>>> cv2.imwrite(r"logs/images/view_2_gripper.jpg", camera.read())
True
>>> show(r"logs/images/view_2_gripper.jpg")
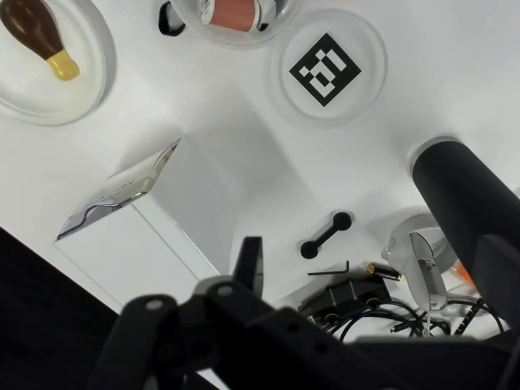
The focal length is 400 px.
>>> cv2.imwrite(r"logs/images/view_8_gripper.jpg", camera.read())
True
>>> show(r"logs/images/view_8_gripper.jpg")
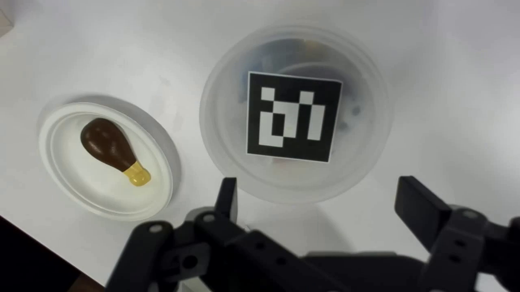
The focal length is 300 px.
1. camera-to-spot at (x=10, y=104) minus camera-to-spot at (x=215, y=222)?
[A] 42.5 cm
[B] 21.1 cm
B
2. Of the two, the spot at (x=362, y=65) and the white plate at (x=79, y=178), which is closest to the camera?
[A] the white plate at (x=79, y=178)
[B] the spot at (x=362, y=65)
B
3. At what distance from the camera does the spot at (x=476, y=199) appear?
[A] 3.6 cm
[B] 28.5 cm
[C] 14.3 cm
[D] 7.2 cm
B
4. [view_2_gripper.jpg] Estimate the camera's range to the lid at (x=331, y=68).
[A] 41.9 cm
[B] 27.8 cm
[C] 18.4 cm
A
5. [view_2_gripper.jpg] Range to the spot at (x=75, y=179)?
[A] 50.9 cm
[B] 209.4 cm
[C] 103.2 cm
A
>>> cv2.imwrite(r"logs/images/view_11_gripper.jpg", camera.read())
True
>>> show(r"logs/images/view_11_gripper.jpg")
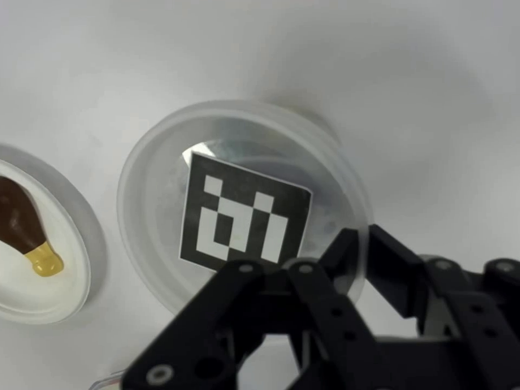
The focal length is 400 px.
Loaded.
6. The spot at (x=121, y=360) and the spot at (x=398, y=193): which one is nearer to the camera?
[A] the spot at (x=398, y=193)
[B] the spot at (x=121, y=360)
A
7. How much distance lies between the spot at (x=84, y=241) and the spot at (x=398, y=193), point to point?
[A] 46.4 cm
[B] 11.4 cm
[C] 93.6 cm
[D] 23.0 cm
D
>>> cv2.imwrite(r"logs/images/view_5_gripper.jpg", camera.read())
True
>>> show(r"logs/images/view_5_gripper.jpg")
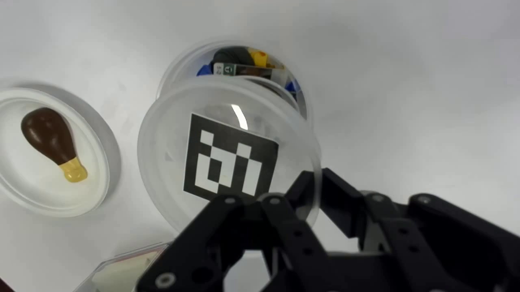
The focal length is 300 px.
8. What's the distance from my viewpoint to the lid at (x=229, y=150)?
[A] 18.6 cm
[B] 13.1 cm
A
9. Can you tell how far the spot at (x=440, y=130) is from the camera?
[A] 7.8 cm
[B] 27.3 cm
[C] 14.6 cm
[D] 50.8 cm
B
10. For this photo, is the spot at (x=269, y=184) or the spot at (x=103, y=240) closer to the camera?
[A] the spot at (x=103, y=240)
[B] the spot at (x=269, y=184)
B
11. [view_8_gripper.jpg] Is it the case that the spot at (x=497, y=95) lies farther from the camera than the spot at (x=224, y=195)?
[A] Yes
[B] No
A
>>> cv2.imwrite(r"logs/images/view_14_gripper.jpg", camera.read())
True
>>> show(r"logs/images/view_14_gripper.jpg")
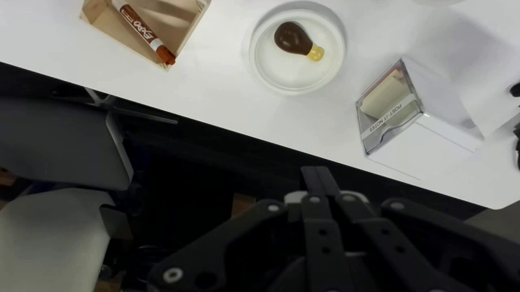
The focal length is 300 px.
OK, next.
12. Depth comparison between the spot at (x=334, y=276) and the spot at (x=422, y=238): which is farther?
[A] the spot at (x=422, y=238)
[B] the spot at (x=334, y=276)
A
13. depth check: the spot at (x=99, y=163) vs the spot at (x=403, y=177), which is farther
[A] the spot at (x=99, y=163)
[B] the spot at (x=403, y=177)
A
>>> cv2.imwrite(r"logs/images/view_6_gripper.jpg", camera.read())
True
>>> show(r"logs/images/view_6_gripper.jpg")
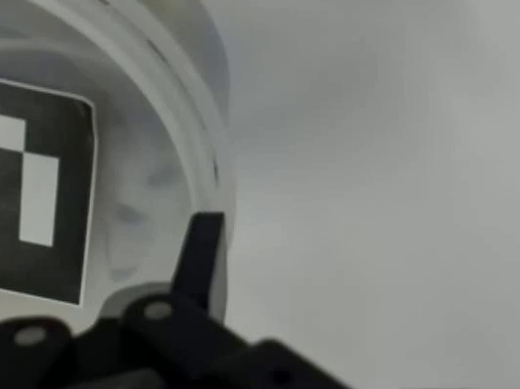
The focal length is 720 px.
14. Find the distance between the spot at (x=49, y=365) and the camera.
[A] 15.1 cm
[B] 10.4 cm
B
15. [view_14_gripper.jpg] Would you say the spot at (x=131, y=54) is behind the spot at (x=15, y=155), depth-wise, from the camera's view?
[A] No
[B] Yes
A
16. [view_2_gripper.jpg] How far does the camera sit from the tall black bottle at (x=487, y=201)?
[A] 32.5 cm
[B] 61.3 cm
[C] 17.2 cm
A
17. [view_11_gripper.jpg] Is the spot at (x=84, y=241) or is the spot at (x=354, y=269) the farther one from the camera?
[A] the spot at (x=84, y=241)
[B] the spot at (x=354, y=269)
A
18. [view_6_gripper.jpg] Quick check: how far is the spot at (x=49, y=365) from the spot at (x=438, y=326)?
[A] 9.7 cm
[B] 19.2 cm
B
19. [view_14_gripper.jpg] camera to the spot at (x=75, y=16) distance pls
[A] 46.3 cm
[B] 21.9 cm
A
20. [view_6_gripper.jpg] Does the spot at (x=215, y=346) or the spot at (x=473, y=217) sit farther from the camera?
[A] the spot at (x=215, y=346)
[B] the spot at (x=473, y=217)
B
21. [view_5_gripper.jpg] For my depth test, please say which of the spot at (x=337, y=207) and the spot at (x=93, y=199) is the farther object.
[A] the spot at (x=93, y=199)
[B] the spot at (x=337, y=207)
A
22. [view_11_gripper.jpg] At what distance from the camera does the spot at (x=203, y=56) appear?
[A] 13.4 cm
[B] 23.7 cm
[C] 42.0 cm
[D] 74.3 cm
B
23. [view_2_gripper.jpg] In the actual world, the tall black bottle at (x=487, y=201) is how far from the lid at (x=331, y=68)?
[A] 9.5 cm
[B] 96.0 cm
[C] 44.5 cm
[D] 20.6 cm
D
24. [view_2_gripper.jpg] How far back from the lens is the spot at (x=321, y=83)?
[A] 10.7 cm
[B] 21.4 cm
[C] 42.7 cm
C
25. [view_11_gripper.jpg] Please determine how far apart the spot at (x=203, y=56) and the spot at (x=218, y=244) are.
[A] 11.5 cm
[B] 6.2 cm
A
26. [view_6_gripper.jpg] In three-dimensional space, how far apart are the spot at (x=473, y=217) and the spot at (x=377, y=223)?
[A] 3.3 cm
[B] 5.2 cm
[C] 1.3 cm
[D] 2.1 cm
A
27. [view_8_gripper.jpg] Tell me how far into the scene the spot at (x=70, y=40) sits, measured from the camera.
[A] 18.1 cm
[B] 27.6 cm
B
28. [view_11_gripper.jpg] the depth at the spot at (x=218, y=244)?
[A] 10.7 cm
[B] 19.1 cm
B
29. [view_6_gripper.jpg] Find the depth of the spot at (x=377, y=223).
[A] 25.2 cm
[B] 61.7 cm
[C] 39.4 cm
A
